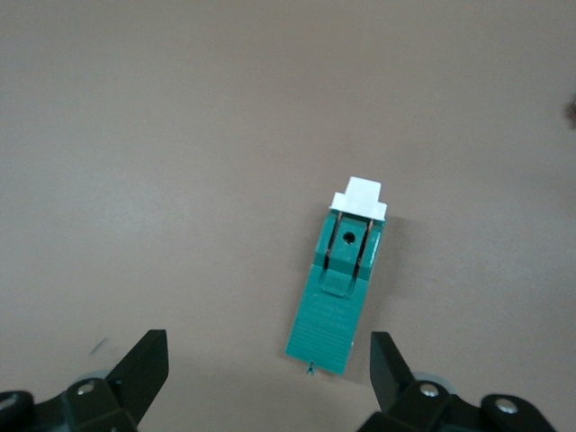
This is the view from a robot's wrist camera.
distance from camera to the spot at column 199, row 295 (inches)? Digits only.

11.6

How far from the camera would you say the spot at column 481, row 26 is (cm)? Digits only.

32.6

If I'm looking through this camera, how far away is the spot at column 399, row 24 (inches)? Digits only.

13.4

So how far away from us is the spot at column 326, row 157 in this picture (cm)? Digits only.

31.3

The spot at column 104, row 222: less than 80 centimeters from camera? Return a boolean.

True

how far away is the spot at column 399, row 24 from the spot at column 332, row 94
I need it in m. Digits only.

0.100

